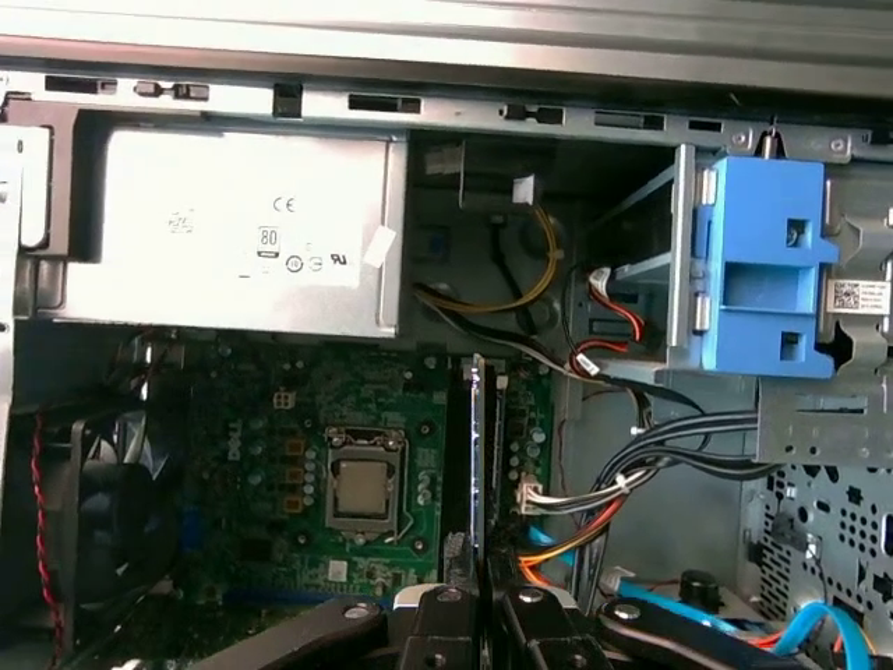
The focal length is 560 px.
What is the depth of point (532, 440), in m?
0.356
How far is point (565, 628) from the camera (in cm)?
9.4
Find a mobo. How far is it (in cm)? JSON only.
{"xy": [281, 434], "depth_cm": 35.3}
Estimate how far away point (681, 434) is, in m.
0.288
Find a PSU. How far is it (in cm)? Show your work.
Position in the image: (225, 231)
Endpoints: (103, 223), (401, 240)
Span in the image = sqrt((401 - 103)^2 + (240 - 223)^2) = 298 px
Physical span: about 11.5 cm
Depth = focal length * physical span / span in the image = 560 * 11.5 / 298 = 21.6 cm
